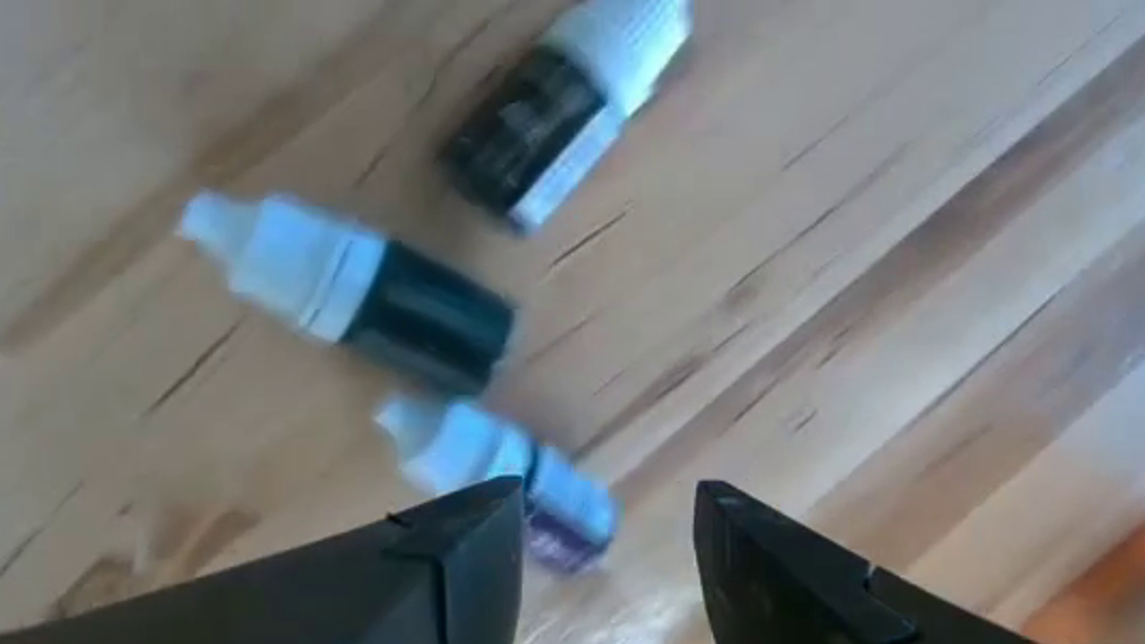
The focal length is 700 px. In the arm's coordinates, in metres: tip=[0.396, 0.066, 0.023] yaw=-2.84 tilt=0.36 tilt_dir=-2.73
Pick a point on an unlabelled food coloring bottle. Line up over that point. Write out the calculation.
Unlabelled food coloring bottle: at (460, 447)
Where the gripper would land: (570, 458)
Offset right in the picture ≈ -0.022 m
Offset up in the picture ≈ 0.007 m
Picture right, in the arm's axes = (cos(yaw), sin(yaw)) = (cos(-2.84), sin(-2.84)) = (-0.955, -0.297)
Picture up, in the arm's axes = (-sin(yaw), cos(yaw)) = (0.297, -0.955)
Move = offset right × picture right + offset up × picture up = -0.022 × (-0.955, -0.297) + 0.007 × (0.297, -0.955) = (0.023, 0.000) m
Target = tip + move = (0.396, 0.066) + (0.023, 0.000) = (0.419, 0.066) m
Distance to move = √(0.023² + 0.000²) = 0.023 m
Lined up before moving (within 0.02 m)? 0.023 ≥ 0.02, so no
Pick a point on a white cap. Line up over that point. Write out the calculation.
White cap: at (621, 35)
Where the gripper would land: (570, 458)
Offset right in the picture ≈ 0.002 m
Offset up in the picture ≈ 0.068 m
Picture right, in the arm's axes = (cos(yaw), sin(yaw)) = (cos(-2.84), sin(-2.84)) = (-0.955, -0.297)
Picture up, in the arm's axes = (-sin(yaw), cos(yaw)) = (0.297, -0.955)
Move = offset right × picture right + offset up × picture up = 0.002 × (-0.955, -0.297) + 0.068 × (0.297, -0.955) = (0.018, -0.066) m
Target = tip + move = (0.396, 0.066) + (0.018, -0.066) = (0.414, 0.000) m
Distance to move = √(0.018² + (-0.066)²) = 0.068 m
Lined up before moving (within 0.02 m)? 0.068 ≥ 0.02, so no
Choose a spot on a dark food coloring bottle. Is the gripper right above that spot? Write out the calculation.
Dark food coloring bottle: at (340, 280)
Where the gripper would land: (570, 458)
Offset right in the picture ≈ -0.038 m
Offset up in the picture ≈ 0.036 m
Picture right, in the arm's axes = (cos(yaw), sin(yaw)) = (cos(-2.84), sin(-2.84)) = (-0.955, -0.297)
Picture up, in the arm's axes = (-sin(yaw), cos(yaw)) = (0.297, -0.955)
Move = offset right × picture right + offset up × picture up = -0.038 × (-0.955, -0.297) + 0.036 × (0.297, -0.955) = (0.047, -0.023) m
Target = tip + move = (0.396, 0.066) + (0.047, -0.023) = (0.443, 0.043) m
Distance to move = √(0.047² + (-0.023)²) = 0.052 m
Lined up (within 0.02 m)? 0.052 ≥ 0.02, so no
